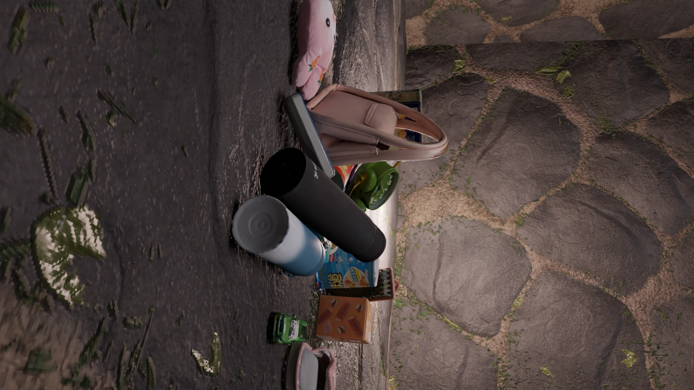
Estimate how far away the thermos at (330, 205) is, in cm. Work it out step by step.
Edge pixels: (266, 161), (385, 247)
Physical span across the line of sight ≈ 20.4 cm
Apparent span = √((385 − 266)² + (247 − 161)²) = 147 px
Focal length ≈ 500 px
Distance from the camera = focal length × physical span / apparent span = 500 × 20.4 / 147 = 69.4 cm
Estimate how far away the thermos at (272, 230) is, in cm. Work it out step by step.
Edge pixels: (235, 212), (325, 259)
Physical span across the line of sight ≈ 12.7 cm
Apparent span = √((325 − 235)² + (259 − 212)²) = 102 px
Distance from the camera = focal length × physical span / apparent span = 500 × 12.7 / 102 = 62.3 cm
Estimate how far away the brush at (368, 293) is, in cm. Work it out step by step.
Edge pixels: (325, 294), (394, 277)
Physical span across the line of sight ≈ 14.6 cm
Apparent span = √((394 − 325)² + (294 − 277)²) = 71 px
Distance from the camera = focal length × physical span / apparent span = 500 × 14.6 / 71 = 102.8 cm
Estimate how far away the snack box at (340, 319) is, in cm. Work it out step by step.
Edge pixels: (316, 320), (372, 320)
Physical span across the line of sight ≈ 10.8 cm
Apparent span = 372 − 316 = 56 px
Distance from the camera = focal length × physical span / apparent span = 500 × 10.8 / 56 = 96.4 cm
